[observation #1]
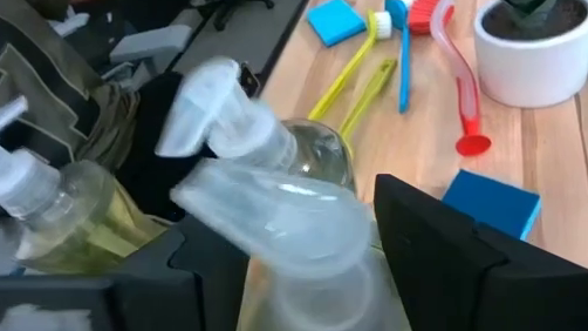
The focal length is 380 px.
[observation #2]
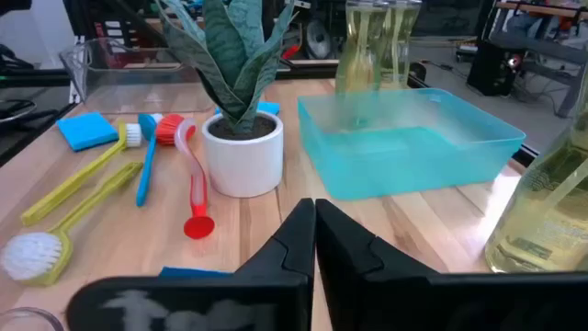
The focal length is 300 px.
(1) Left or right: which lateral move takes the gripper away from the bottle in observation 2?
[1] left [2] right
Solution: [1] left
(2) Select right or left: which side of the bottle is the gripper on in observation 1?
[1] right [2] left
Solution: [1] right
